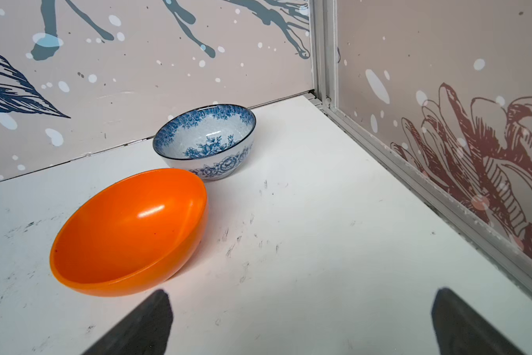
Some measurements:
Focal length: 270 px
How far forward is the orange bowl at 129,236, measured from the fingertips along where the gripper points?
Approx. 0.117 meters.
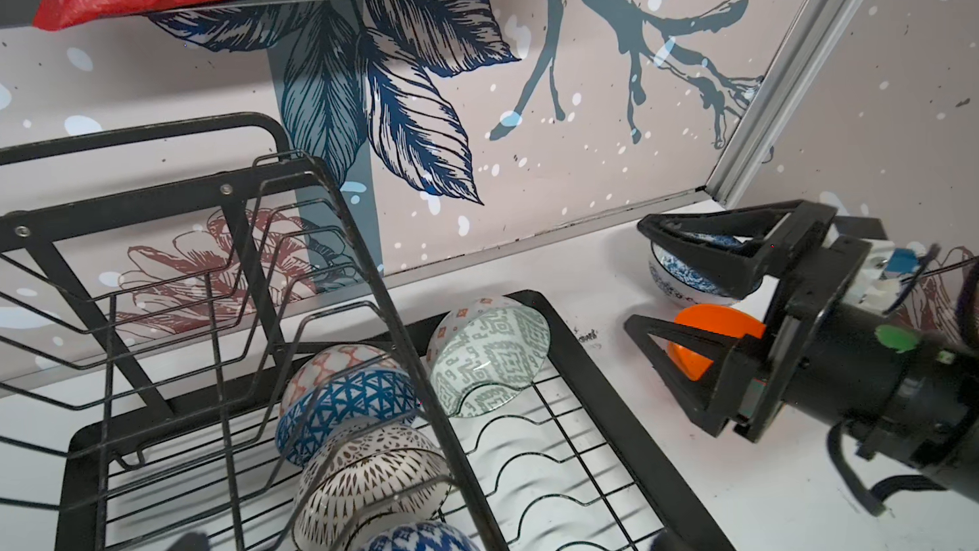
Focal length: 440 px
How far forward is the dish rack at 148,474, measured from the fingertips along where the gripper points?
Approx. 0.206 meters.
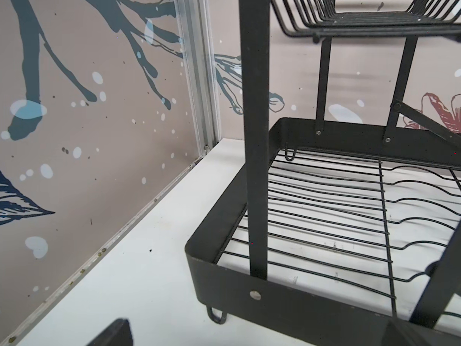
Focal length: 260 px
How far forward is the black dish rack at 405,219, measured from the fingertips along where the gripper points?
Approx. 0.179 meters.
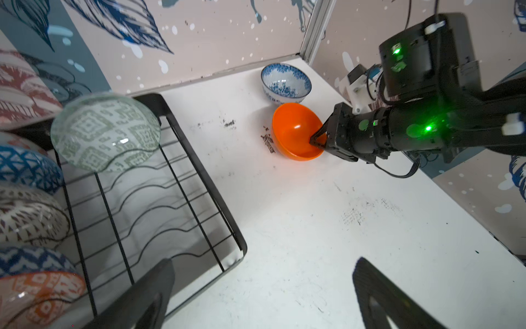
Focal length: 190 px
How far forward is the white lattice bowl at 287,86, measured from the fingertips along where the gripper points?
Approx. 0.440 meters.
